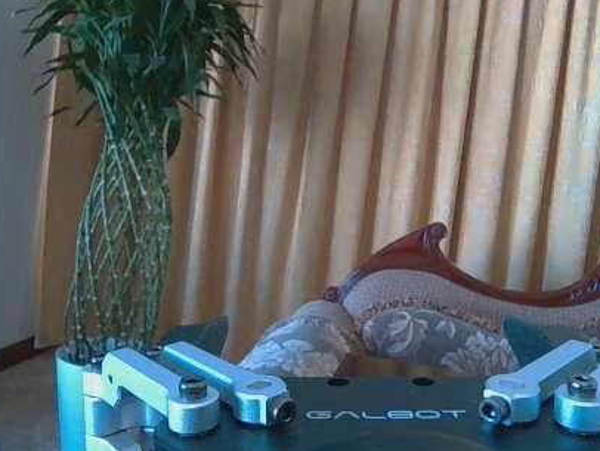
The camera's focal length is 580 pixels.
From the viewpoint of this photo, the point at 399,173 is 2.4 metres away.
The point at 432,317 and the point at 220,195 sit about 1.3 metres from each other.
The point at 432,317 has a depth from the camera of 1.7 metres.
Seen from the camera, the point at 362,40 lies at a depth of 2.4 metres.
